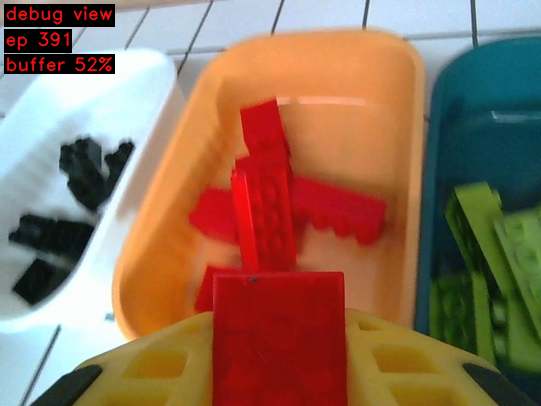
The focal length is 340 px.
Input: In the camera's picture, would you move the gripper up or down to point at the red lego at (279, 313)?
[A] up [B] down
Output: [A]
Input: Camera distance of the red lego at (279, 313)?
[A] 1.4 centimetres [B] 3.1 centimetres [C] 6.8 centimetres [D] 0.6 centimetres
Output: [C]
